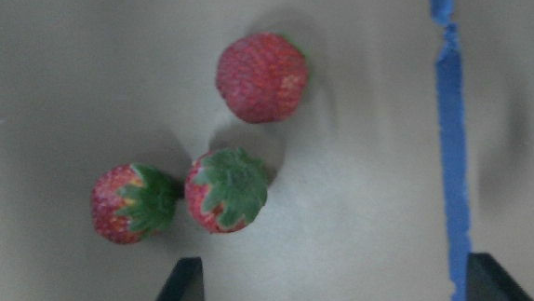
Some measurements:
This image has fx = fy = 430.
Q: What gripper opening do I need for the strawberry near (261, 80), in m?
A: 0.031 m.
